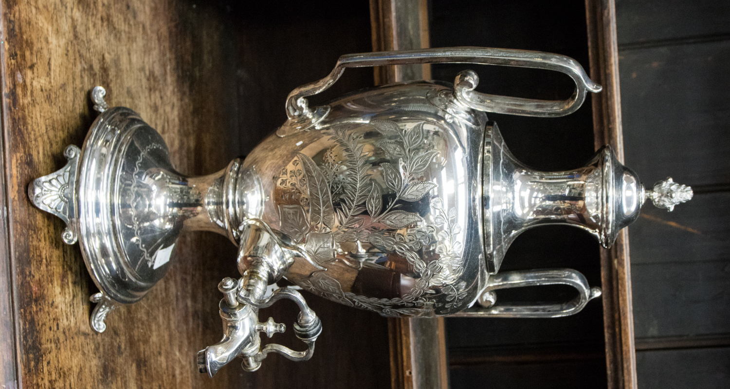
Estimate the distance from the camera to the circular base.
0.451 m

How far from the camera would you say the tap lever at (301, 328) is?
0.409 m

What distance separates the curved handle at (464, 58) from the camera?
0.408 m

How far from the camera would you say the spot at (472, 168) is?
0.404 m

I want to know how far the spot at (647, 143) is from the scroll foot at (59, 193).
0.455 m

